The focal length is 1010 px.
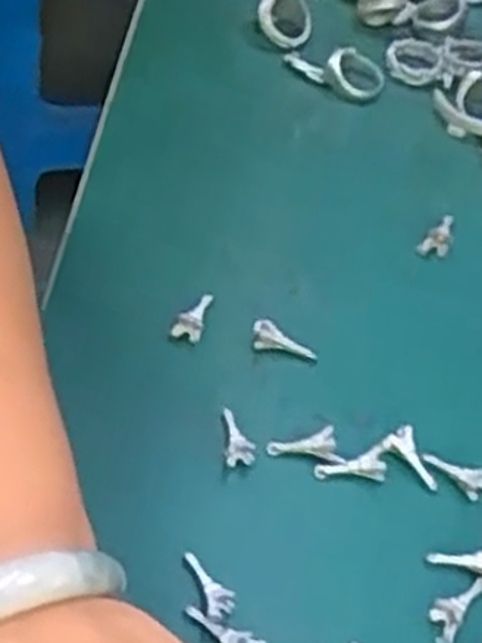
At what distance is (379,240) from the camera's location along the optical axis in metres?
0.38

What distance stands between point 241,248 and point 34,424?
5.95 inches

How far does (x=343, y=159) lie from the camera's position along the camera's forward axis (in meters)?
0.41

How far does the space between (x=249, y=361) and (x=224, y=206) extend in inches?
2.88

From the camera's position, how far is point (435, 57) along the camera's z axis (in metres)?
0.44

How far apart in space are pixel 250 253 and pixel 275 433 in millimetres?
79

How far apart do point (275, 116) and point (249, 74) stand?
0.105 feet

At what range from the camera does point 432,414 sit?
0.32 metres

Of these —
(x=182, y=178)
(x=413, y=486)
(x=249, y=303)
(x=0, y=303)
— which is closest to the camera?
(x=0, y=303)

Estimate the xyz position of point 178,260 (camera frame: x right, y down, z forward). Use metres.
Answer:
(-0.022, -0.022, 0.358)

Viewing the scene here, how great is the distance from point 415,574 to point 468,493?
0.106ft

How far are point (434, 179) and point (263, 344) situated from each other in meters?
0.11

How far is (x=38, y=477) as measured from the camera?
0.23 m

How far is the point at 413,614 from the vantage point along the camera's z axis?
0.28 metres

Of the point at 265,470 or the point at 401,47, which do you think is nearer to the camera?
the point at 265,470

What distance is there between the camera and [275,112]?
0.42 metres

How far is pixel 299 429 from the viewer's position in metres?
0.32

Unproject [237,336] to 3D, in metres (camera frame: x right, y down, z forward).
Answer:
(-0.001, 0.005, 0.338)

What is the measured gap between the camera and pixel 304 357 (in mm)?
335

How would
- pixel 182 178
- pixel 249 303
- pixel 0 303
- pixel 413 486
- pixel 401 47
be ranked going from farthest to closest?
pixel 401 47 > pixel 182 178 > pixel 249 303 > pixel 413 486 > pixel 0 303

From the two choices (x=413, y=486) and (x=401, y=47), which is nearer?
(x=413, y=486)

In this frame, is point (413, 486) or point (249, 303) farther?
point (249, 303)

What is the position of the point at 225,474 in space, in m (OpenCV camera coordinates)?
(-0.005, 0.047, 0.309)
